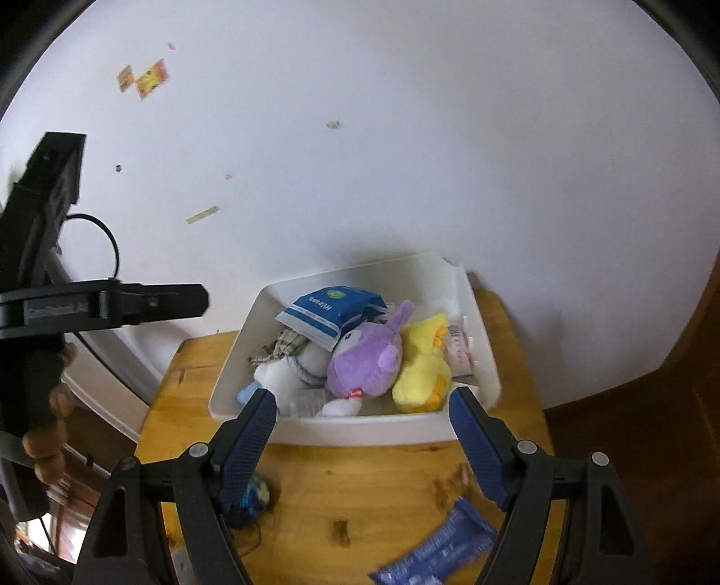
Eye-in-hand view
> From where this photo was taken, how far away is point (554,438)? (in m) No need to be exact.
0.67
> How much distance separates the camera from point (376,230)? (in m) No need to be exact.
0.33
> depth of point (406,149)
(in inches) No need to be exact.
10
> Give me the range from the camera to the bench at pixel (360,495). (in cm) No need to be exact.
21
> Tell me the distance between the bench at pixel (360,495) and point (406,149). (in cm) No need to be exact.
35
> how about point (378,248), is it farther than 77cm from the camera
No
